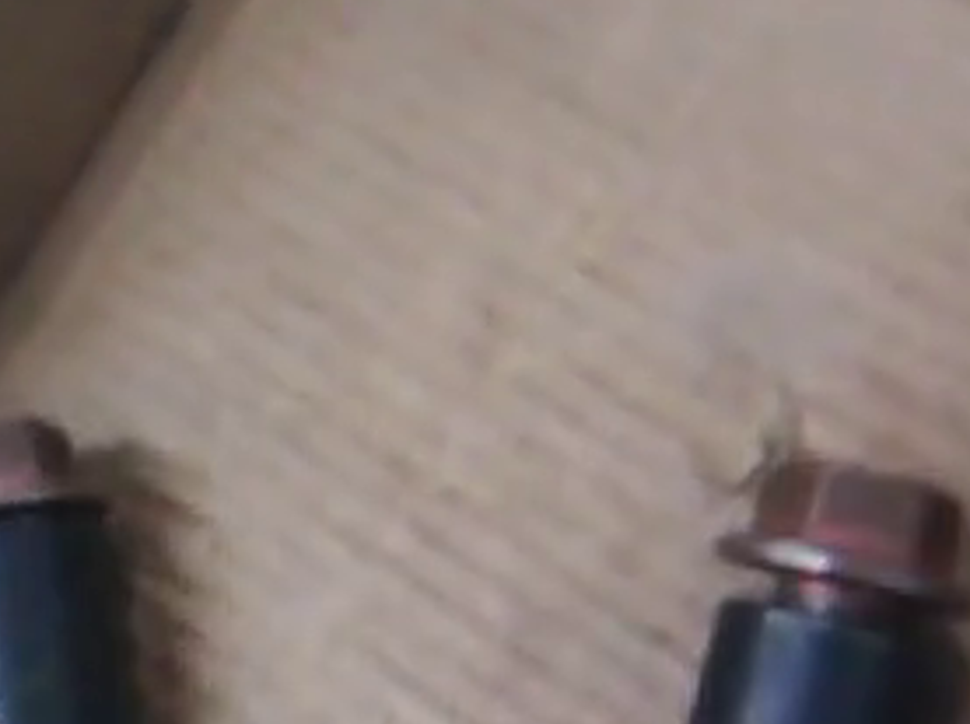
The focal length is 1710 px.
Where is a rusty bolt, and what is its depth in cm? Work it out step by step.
Pixel: (856, 526)
Opposite edges: (754, 508), (957, 545)
Apparent span = √((957 − 754)² + (545 − 508)²) = 206 px
Real span ≈ 1.6 cm
Distance = focal length × real span ÷ apparent span = 1710 × 1.6 ÷ 206 = 13.3 cm
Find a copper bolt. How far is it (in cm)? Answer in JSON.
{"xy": [8, 463], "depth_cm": 15.7}
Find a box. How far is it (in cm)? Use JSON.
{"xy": [414, 159], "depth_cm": 16.5}
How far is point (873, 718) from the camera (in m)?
0.133
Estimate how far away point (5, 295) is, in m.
0.174
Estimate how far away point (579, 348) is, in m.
0.157
